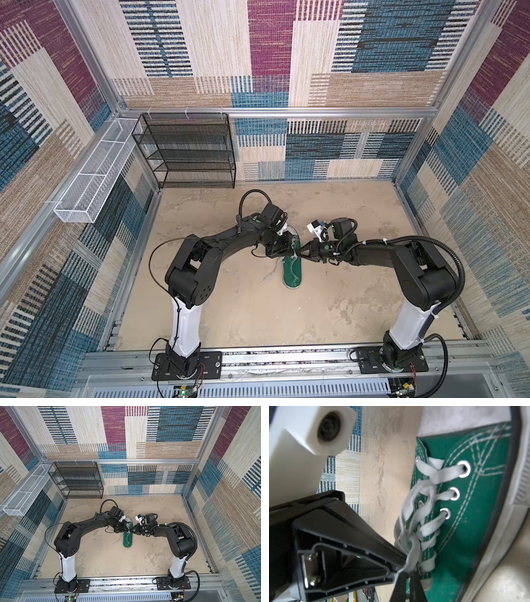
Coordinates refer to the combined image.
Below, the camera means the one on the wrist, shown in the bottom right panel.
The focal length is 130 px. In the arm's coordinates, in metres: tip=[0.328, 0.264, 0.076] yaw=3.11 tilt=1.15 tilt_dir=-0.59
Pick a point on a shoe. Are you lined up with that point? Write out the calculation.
Shoe: at (477, 520)
Spot straight below the gripper: (428, 574)
Error right in the image ≈ 0.035 m
Error up in the image ≈ 0.041 m
Image right, in the arm's axes = (cos(yaw), sin(yaw)) = (cos(3.11), sin(3.11)) = (-1.000, 0.032)
Image up, in the arm's axes = (-sin(yaw), cos(yaw)) = (-0.032, -1.000)
Move = error right · image right + error up · image up = 0.035 · (-1.000, 0.032) + 0.041 · (-0.032, -1.000) = (-0.036, -0.040) m
New position = tip + move = (0.328, 0.264) + (-0.036, -0.040) = (0.292, 0.224) m
Length of the move = √((-0.036)² + (-0.040)²) = 0.054 m
Lined up (within 0.02 m)? 0.054 ≥ 0.02, so no
